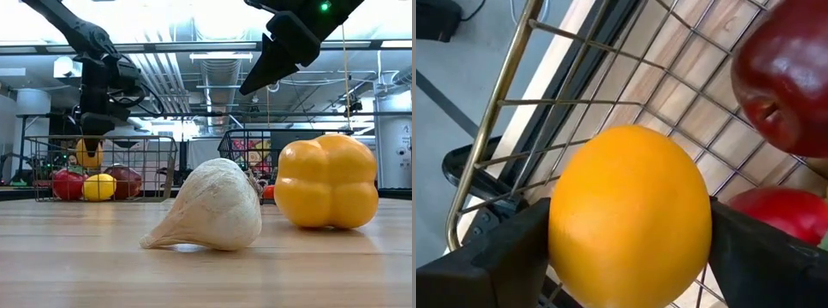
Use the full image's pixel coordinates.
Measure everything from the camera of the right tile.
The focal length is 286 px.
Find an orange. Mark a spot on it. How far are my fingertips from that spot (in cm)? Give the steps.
Where the fingertips would meet: at (627, 210), depth ≈ 11.0 cm
Orange: at (629, 220), depth ≈ 7.7 cm
Forward = object depth - fingertip depth = 7.7 - 11.0 = -3.3 cm
Right of the fingertips ≈ -0.2 cm
Down from the fingertips ≈ -0.3 cm
Straight-line distance = sqrt(forward^2 + right^2 + down^2) = sqrt((-3.3)^2 + (-0.2)^2 + (-0.3)^2) = 3.3 cm
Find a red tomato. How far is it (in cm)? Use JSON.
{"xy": [783, 215], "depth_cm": 14.3}
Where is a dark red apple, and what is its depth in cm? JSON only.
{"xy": [814, 70], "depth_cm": 10.5}
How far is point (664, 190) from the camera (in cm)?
8.1
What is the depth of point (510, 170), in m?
0.240
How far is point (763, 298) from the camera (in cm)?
7.0
